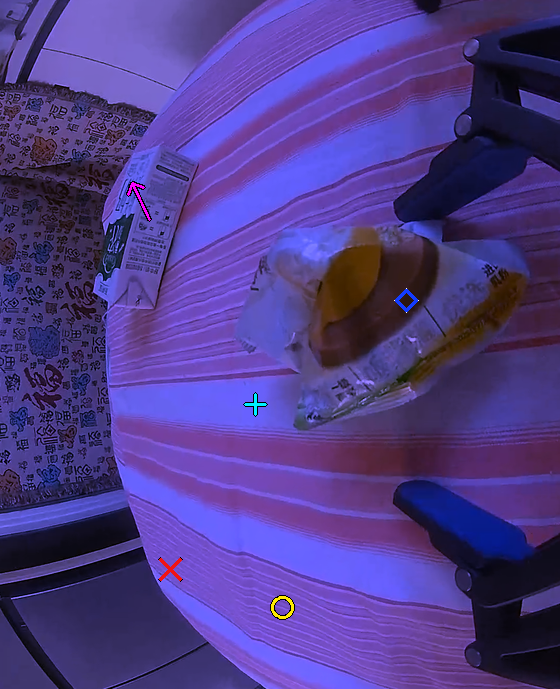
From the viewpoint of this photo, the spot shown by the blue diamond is 74 mm away.
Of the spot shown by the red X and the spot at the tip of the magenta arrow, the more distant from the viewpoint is the spot shown by the red X.
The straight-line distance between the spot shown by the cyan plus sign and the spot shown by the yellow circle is 131 mm.
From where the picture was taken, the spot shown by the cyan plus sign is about 157 mm away.
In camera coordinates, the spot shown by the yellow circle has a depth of 144 mm.
